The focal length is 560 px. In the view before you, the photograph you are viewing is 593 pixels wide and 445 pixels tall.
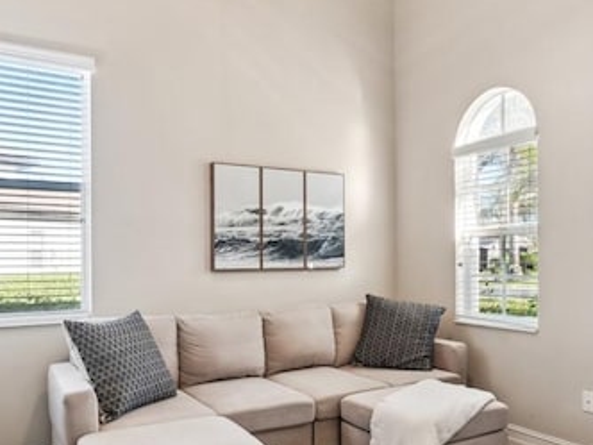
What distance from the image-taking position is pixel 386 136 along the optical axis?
460 centimetres

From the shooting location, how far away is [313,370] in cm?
357

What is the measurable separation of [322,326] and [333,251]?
67 cm

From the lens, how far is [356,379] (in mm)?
3353

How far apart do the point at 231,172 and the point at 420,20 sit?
1.93m

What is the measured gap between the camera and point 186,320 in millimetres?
3303

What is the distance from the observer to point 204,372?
3.21 m

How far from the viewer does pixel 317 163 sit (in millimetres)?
4201

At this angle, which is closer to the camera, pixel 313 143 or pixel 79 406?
pixel 79 406

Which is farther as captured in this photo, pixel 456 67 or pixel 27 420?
pixel 456 67

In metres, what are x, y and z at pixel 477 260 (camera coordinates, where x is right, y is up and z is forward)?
(1.25, -0.27, 3.96)

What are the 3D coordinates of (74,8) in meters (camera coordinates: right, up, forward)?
(-1.28, 1.22, 3.26)

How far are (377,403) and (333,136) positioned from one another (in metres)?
2.12

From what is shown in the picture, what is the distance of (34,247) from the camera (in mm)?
3100

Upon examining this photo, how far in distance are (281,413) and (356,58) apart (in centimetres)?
281

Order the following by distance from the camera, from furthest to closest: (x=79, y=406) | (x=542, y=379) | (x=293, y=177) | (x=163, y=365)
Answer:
(x=293, y=177)
(x=542, y=379)
(x=163, y=365)
(x=79, y=406)

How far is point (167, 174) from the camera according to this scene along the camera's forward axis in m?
3.51

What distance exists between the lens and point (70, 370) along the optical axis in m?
2.72

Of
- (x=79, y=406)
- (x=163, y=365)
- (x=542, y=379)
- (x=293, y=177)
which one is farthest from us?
(x=293, y=177)

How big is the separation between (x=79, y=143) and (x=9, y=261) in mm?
782

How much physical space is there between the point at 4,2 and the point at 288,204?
6.82ft

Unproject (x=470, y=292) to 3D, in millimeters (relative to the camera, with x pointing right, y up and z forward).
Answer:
(1207, -494, 3977)
